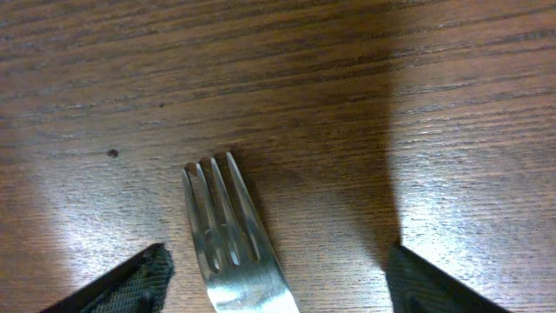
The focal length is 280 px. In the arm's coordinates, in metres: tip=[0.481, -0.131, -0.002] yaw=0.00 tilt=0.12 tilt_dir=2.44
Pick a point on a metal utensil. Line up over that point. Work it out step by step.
Metal utensil: at (248, 288)
Where the gripper would land: (274, 259)
Gap right in the picture: about -0.009 m
Gap up in the picture: about -0.008 m
Picture right, in the arm's axes = (cos(yaw), sin(yaw)) = (cos(0.00), sin(0.00)) = (1.000, 0.000)
Picture up, in the arm's axes = (-sin(yaw), cos(yaw)) = (0.000, 1.000)
Move = gap right * picture right + gap up * picture up = -0.009 * (1.000, 0.000) + (-0.008) * (0.000, 1.000) = (-0.009, -0.008) m
Goal = tip + move = (0.481, -0.131) + (-0.009, -0.008) = (0.472, -0.139) m
Length of the move = sqrt((-0.009)^2 + (-0.008)^2) = 0.012 m
Lined up to begin with (within 0.02 m)? 0.012 < 0.02, so yes
